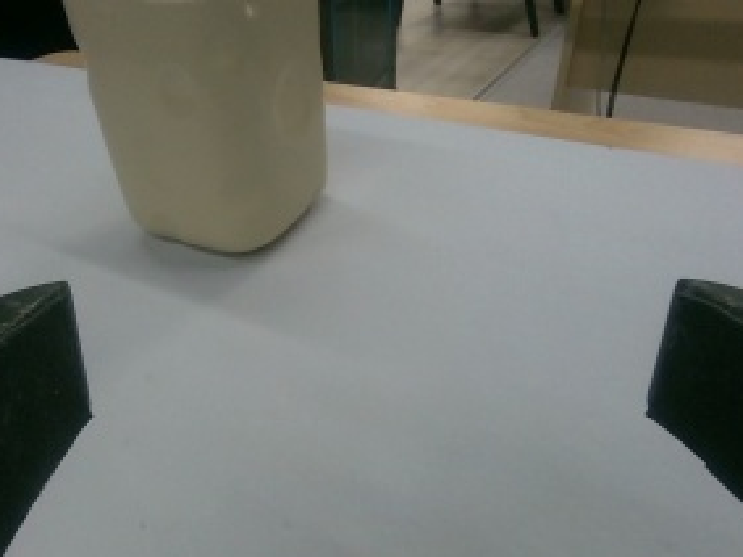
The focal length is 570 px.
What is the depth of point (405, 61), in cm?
271.9
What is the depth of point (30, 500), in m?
0.07
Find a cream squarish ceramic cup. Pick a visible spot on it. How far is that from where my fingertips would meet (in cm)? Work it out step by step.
Where the fingertips would meet: pixel (372, 348), depth ≈ 11.2 cm
Cream squarish ceramic cup: pixel (206, 88), depth ≈ 20.8 cm
Forward = object depth − fingertip depth = 20.8 − 11.2 = 9.6 cm
Right of the fingertips ≈ -5.3 cm
Down from the fingertips ≈ -8.9 cm
Distance = √(forward² + right² + down²) = √(9.6² + (-5.3)² + (-8.9)²) = 14.1 cm
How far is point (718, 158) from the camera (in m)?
0.35
